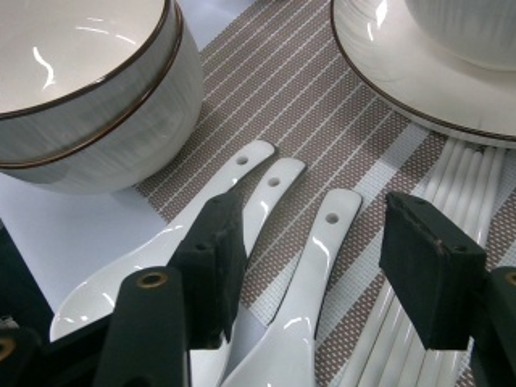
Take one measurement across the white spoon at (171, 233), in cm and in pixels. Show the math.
True span ≈ 13.1 cm
Edges: (50, 336), (273, 148)
Span in pixels = √((273 − 50)² + (336 − 148)²) = 292 px
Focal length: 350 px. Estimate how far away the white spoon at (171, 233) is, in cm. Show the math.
Distance from the camera = focal length × true span ÷ span in pixels = 350 × 13.1 ÷ 292 = 15.7 cm
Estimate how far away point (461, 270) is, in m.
0.068
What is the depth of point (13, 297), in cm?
35.0
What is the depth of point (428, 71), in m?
0.182
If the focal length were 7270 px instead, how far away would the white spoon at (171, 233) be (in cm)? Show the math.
Distance from the camera = focal length × true span ÷ span in pixels = 7270 × 13.1 ÷ 292 = 326.2 cm
